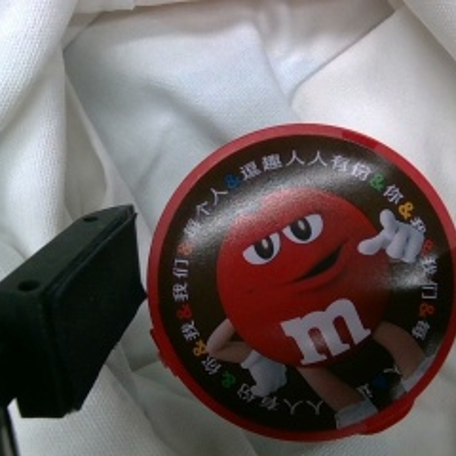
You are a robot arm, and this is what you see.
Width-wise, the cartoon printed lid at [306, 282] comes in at 58 mm.
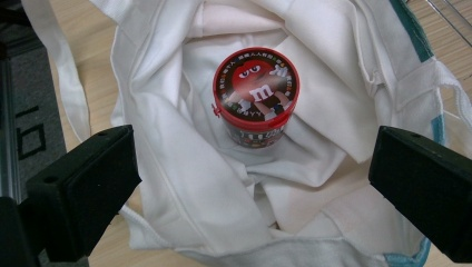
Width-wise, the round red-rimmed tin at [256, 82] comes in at 59 mm.
